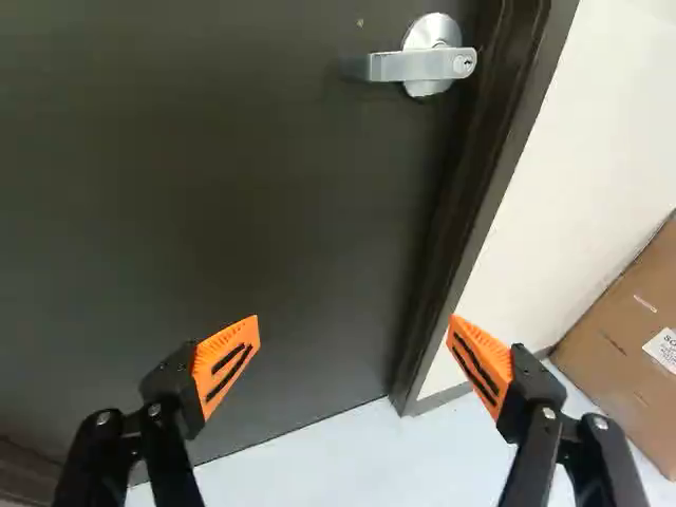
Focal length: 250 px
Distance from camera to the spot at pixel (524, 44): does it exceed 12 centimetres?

yes

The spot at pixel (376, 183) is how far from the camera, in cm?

around 39.2 centimetres

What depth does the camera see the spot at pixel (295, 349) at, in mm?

around 589 millimetres

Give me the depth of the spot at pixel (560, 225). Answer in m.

around 0.506 metres

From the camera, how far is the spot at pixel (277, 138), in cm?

around 31.1 centimetres

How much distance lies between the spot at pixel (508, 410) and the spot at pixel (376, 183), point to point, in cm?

around 33.9 centimetres

